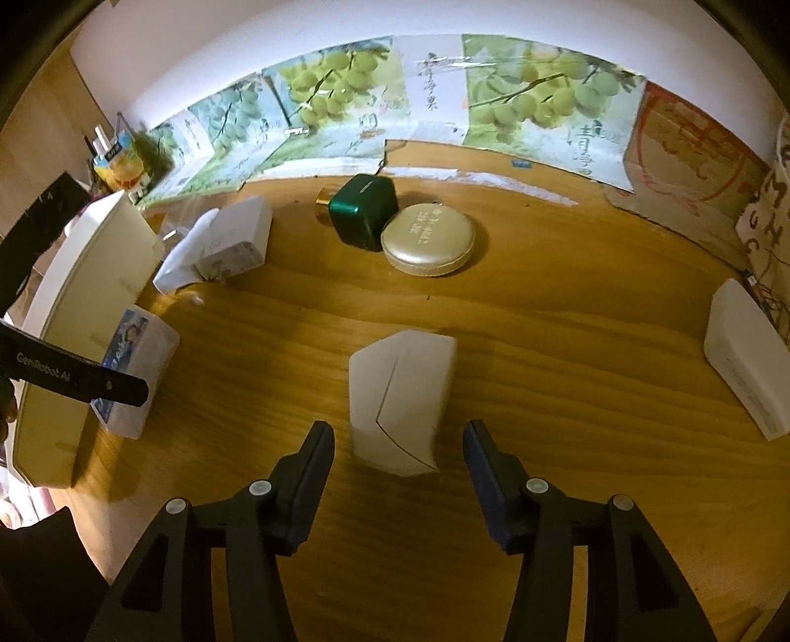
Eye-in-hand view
Input: Would you mind estimating how wide the pale round lid at (x=429, y=239) is? [centimeters] Tell me briefly.
Output: Just about 5 cm.
